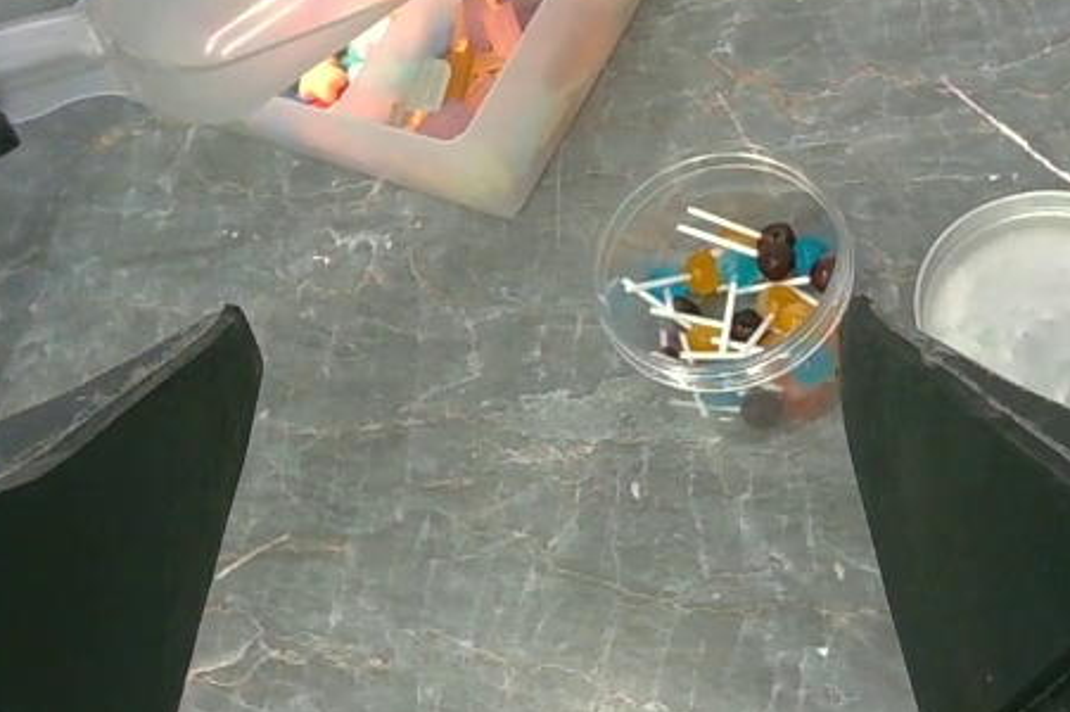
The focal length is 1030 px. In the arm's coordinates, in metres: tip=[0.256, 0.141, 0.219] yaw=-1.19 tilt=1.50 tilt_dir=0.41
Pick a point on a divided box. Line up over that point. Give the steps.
Divided box: at (580, 81)
Spot straight below the gripper: (796, 637)
Offset right in the picture ~ -0.061 m
Offset up in the picture ~ 0.231 m
Picture right, in the arm's axes = (cos(yaw), sin(yaw)) = (cos(-1.19), sin(-1.19)) = (0.372, -0.928)
Picture up, in the arm's axes = (-sin(yaw), cos(yaw)) = (0.928, 0.372)
Move = offset right * picture right + offset up * picture up = -0.061 * (0.372, -0.928) + 0.231 * (0.928, 0.372) = (0.192, 0.143) m
Target = tip + move = (0.256, 0.141) + (0.192, 0.143) = (0.448, 0.284) m
Length of the move = sqrt(0.192**2 + 0.143**2) = 0.239 m
Lined up before moving (within 0.02 m)? 0.239 >= 0.02, so no
